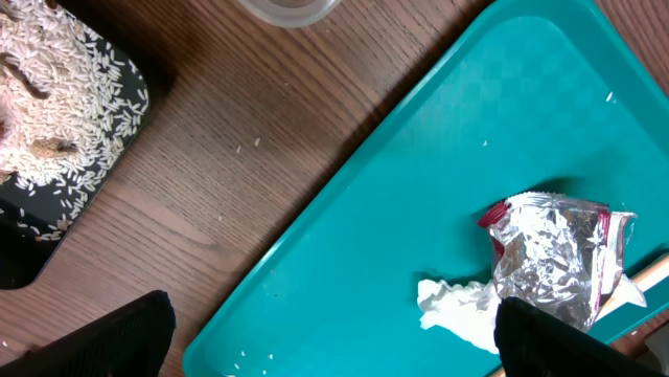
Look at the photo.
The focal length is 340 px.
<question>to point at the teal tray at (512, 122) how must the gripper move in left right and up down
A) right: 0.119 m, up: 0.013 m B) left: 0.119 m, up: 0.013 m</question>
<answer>A</answer>
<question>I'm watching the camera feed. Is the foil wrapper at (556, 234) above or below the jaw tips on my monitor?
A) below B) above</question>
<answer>B</answer>
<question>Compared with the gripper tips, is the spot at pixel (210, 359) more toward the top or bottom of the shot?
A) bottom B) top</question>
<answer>A</answer>
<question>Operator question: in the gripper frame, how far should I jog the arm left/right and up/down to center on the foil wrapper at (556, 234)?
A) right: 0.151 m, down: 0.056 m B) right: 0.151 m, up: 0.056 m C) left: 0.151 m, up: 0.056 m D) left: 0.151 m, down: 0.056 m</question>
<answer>A</answer>
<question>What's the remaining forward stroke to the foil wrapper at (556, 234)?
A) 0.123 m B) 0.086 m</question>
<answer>A</answer>
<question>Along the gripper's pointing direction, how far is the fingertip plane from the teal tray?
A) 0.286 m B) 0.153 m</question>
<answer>B</answer>
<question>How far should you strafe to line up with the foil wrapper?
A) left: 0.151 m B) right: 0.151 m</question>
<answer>B</answer>
